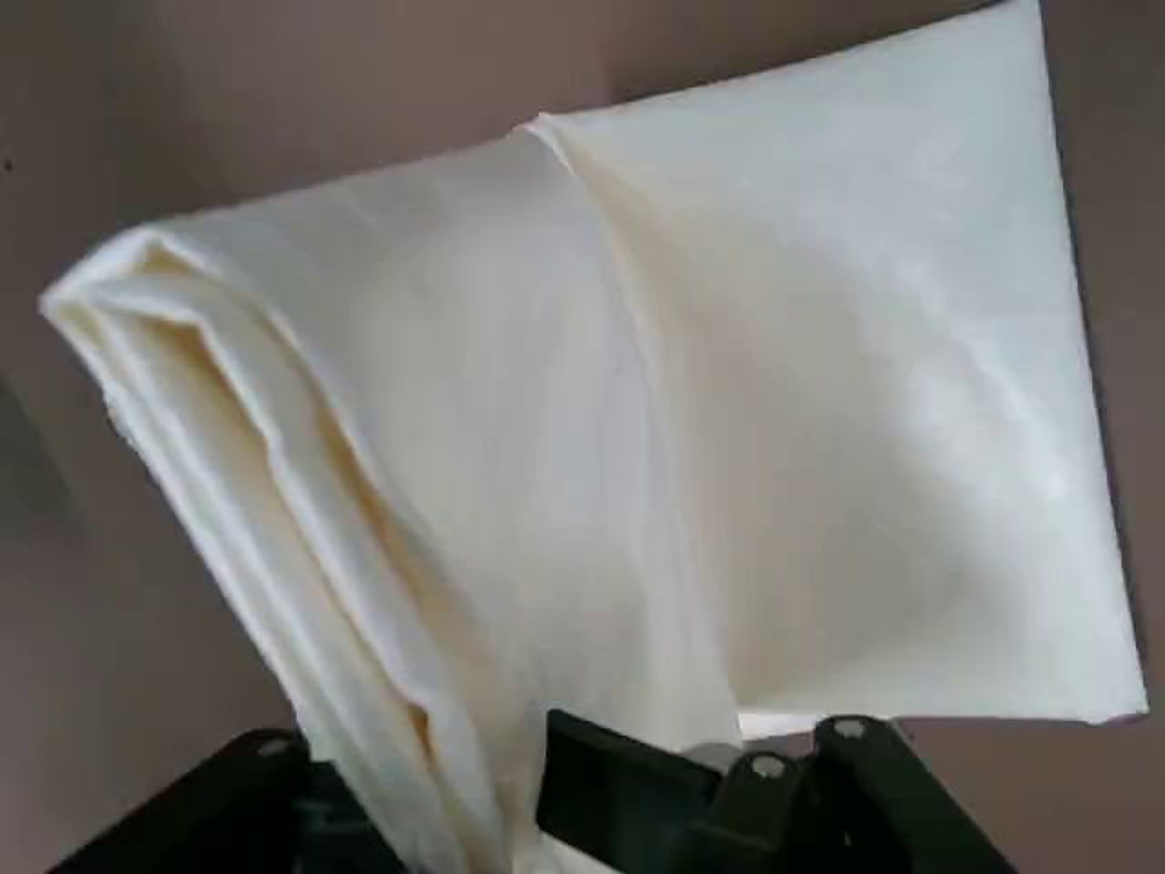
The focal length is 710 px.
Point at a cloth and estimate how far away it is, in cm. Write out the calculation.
Position in the image: (820, 366)
Edges: (531, 122), (702, 744)
Apparent span = √((702 − 531)² + (744 − 122)²) = 645 px
Physical span ≈ 21.8 cm
Distance = focal length × physical span ÷ apparent span = 710 × 21.8 ÷ 645 = 24.0 cm
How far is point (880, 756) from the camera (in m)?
0.10
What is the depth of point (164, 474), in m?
0.10
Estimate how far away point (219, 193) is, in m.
0.28
